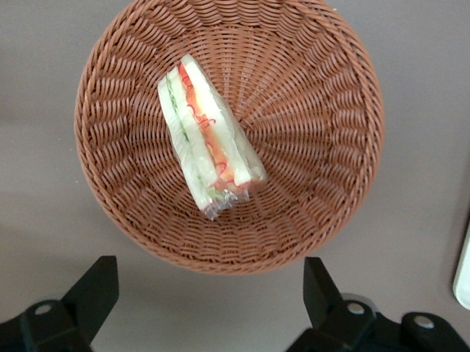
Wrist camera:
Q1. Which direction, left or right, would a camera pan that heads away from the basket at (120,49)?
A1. right

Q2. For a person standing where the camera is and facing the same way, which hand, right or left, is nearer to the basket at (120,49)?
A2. left

